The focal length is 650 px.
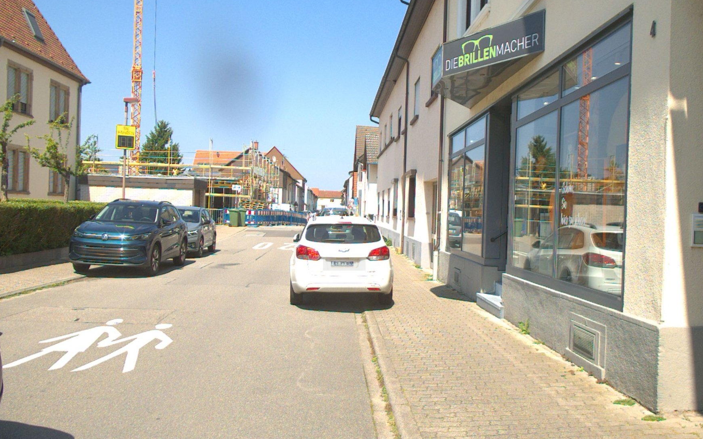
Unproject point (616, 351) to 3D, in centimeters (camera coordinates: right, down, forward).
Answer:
(238, 113, 584)

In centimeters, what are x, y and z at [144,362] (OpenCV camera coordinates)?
(-211, 139, 662)

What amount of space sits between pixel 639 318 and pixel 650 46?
2.16 m

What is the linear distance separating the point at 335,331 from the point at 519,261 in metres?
2.82

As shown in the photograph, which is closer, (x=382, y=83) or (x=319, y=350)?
(x=319, y=350)

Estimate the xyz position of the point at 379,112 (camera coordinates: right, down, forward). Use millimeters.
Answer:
(1630, -6058, 38630)

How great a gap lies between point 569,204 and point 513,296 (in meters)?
2.14

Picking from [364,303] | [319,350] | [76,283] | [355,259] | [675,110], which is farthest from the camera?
[76,283]

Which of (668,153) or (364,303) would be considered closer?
(668,153)

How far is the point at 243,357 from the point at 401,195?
61.5 ft

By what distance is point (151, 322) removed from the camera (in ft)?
29.2

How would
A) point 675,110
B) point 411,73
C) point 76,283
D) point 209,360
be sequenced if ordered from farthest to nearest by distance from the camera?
1. point 411,73
2. point 76,283
3. point 209,360
4. point 675,110

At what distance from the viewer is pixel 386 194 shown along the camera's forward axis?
32.9 meters

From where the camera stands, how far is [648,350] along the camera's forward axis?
525 centimetres

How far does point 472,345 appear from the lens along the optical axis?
7819 millimetres

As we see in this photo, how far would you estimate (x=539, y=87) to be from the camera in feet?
30.2

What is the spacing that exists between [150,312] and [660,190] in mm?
7216

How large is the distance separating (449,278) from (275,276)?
4.11 m

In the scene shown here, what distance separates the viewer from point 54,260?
1645 cm

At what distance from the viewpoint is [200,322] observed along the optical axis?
9.06m

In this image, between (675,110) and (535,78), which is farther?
(535,78)

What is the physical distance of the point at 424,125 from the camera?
1937 centimetres

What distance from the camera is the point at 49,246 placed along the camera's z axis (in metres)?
16.8
